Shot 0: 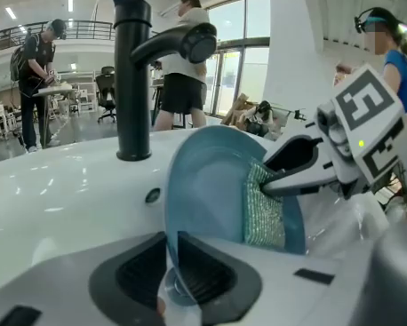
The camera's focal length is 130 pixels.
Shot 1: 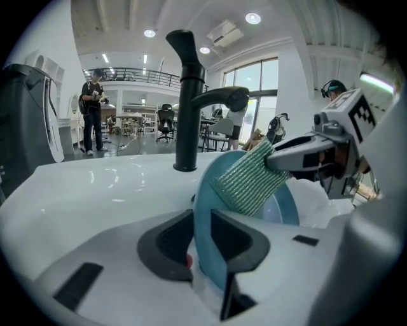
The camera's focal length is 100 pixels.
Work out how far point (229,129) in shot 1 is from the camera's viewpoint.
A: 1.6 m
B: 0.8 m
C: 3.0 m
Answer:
A
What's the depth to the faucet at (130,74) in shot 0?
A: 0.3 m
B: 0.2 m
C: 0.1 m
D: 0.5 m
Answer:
C
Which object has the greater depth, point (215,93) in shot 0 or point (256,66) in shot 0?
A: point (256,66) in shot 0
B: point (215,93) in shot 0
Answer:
B
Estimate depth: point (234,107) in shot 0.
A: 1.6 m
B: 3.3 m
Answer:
B
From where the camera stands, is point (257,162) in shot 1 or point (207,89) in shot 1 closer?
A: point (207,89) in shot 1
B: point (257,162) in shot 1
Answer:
B
